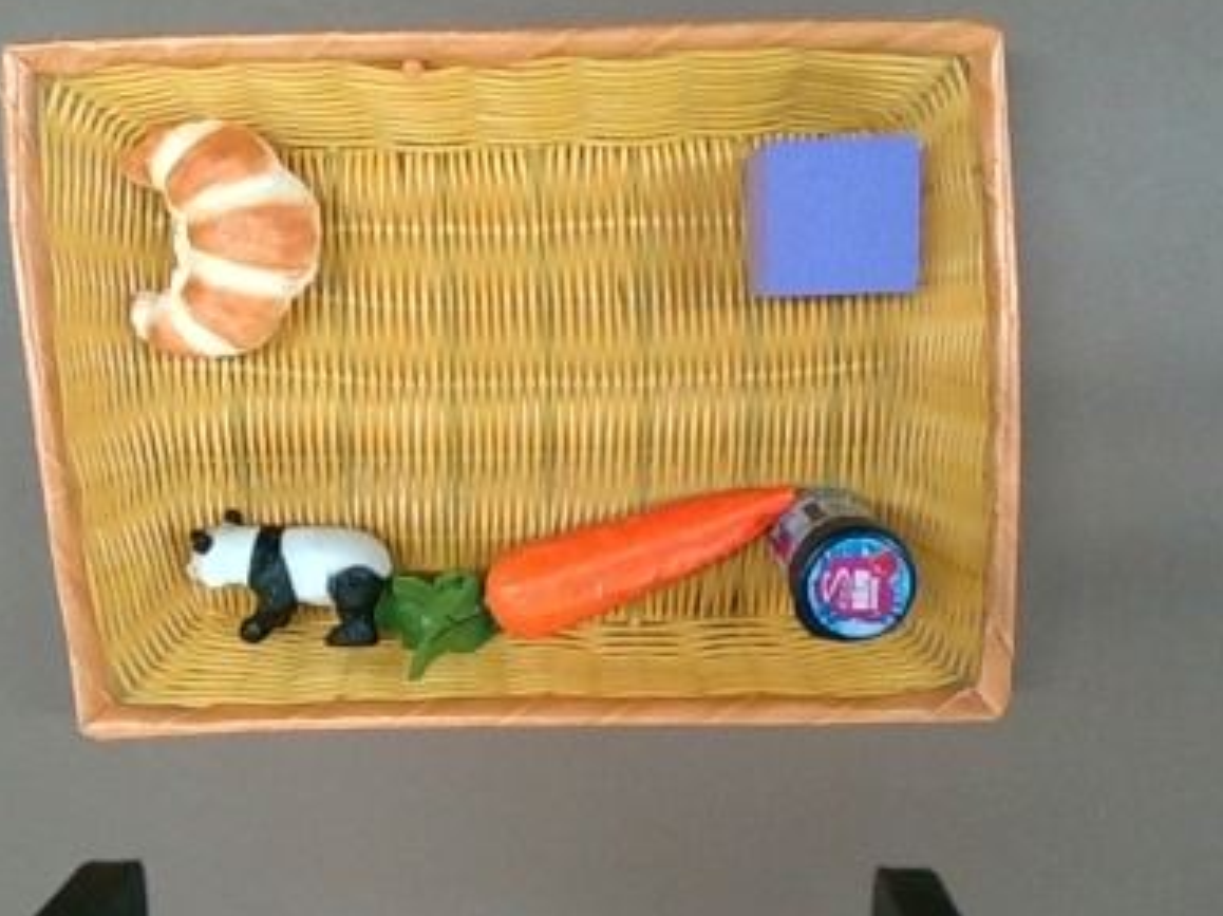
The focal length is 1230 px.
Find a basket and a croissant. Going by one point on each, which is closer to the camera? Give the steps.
Basket: pixel (530, 350), depth ≈ 55.3 cm
Croissant: pixel (248, 223), depth ≈ 49.8 cm
Depths: 49.8 < 55.3
Closer: croissant
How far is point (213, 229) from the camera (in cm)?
49.9
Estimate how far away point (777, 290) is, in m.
0.488
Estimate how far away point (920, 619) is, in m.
0.546
